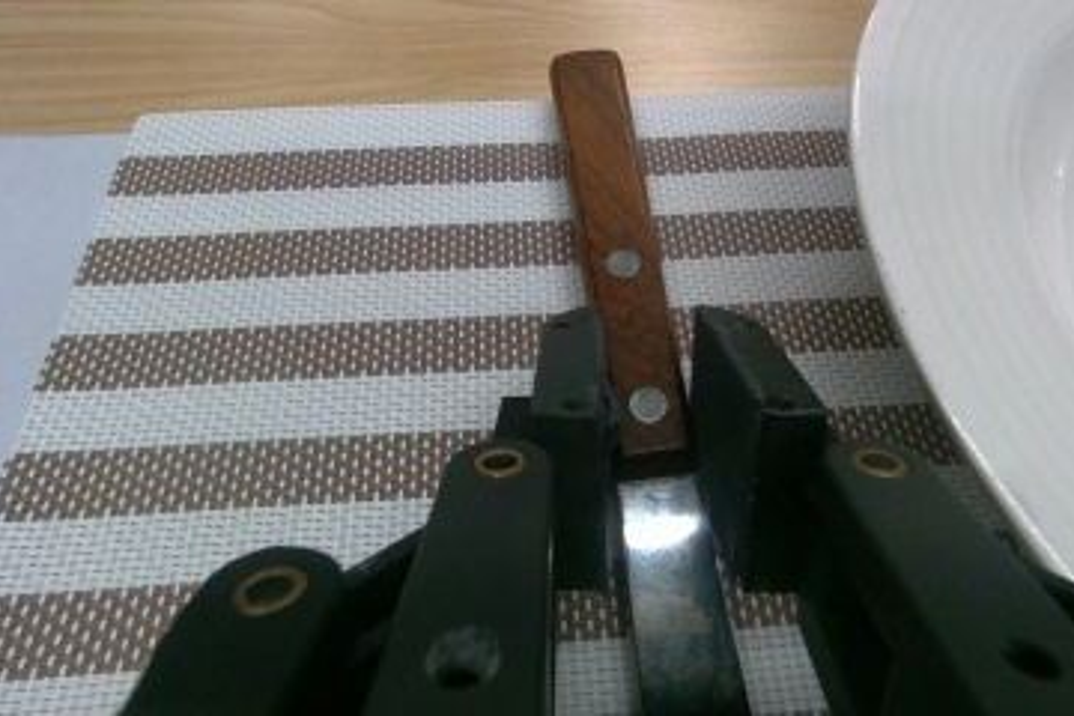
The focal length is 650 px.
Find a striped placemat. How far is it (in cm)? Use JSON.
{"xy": [329, 272], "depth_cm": 12.5}
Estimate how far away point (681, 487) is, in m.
0.091
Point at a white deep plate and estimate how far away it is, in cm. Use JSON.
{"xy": [1030, 132], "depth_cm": 11.2}
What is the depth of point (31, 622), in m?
0.093
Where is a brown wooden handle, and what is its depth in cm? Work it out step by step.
Pixel: (619, 246)
Edge pixels: (583, 270), (659, 255)
Size in the image = √((659 − 583)² + (270 − 255)²) = 77 px
True size ≈ 1.3 cm
Depth = focal length × true size / size in the image = 650 × 1.3 / 77 = 11.0 cm
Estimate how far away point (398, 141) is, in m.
0.143
